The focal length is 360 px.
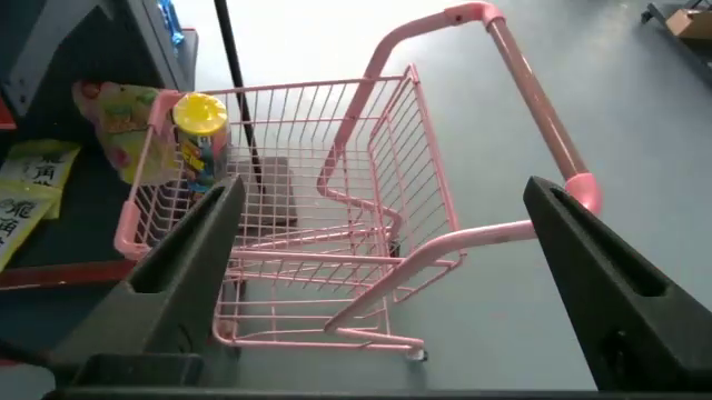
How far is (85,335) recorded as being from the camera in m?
0.065

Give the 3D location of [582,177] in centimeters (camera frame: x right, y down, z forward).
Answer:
(25.1, -2.8, 40.6)

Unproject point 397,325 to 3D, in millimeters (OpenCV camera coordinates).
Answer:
(138, 414, 1225)

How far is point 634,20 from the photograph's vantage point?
248.6cm

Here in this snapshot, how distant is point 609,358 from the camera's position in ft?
0.261

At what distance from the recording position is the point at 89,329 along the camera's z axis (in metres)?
0.066

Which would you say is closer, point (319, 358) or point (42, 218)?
point (42, 218)

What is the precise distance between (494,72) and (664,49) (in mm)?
1283

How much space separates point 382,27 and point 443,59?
40.0 cm

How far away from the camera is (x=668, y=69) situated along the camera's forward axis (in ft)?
7.325

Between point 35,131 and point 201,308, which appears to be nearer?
point 201,308

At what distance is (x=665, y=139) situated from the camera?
1.921 m

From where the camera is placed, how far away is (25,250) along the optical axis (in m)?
0.676

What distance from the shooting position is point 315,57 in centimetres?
190.1

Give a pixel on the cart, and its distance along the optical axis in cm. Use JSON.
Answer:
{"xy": [534, 89], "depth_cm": 49.4}

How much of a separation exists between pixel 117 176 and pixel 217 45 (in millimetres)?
1242

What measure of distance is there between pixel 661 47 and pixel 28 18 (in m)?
3.121

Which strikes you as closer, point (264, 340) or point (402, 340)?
point (402, 340)
